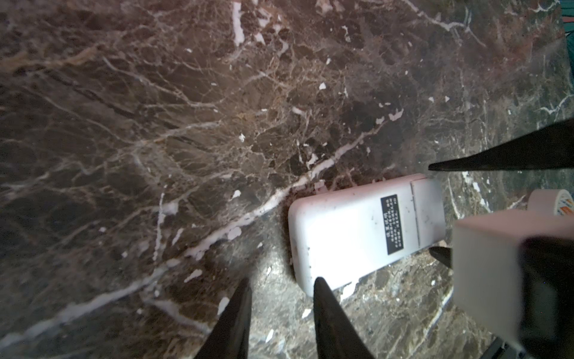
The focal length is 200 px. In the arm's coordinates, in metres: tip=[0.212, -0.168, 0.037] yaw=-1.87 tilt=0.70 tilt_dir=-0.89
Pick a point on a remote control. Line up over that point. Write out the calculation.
Remote control: at (357, 236)
Where the gripper would land: (258, 269)
Error right in the picture: about 0.060 m
Error up in the picture: about 0.016 m
Picture right, in the arm's axes = (cos(yaw), sin(yaw)) = (cos(-1.87), sin(-1.87)) = (-0.295, -0.956)
Picture up, in the arm's axes = (-sin(yaw), cos(yaw)) = (0.956, -0.295)
Move = error right * picture right + error up * picture up = 0.060 * (-0.295, -0.956) + 0.016 * (0.956, -0.295) = (-0.002, -0.062) m
Goal = tip + move = (0.212, -0.168) + (-0.002, -0.062) = (0.210, -0.230) m
Distance to move = sqrt((-0.002)^2 + (-0.062)^2) = 0.062 m
Lined up before the move (within 0.02 m)? 0.062 >= 0.02, so no
